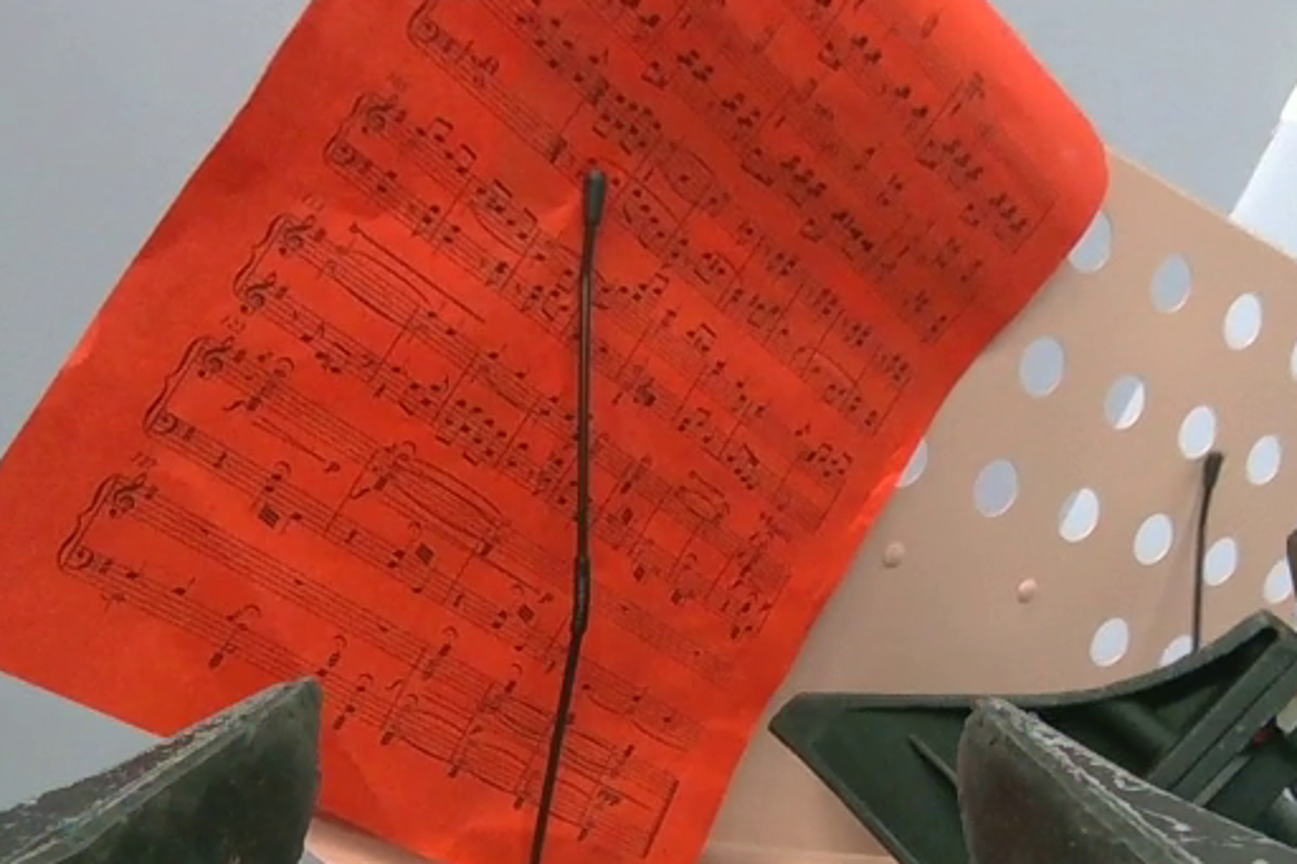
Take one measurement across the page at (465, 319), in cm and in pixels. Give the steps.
Physical size ≈ 21.1 cm
Edges: (203, 160), (853, 555)
Apparent size = √((853 − 203)² + (555 − 160)²) = 761 px
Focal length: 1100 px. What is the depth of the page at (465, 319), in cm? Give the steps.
Distance = focal length × physical size ÷ apparent size = 1100 × 21.1 ÷ 761 = 30.5 cm
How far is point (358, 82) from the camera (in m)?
0.25
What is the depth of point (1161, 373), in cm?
39.2
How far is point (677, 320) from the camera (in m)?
0.31
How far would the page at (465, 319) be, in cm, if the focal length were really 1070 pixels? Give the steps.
Distance = focal length × physical size ÷ apparent size = 1070 × 21.1 ÷ 761 = 29.7 cm
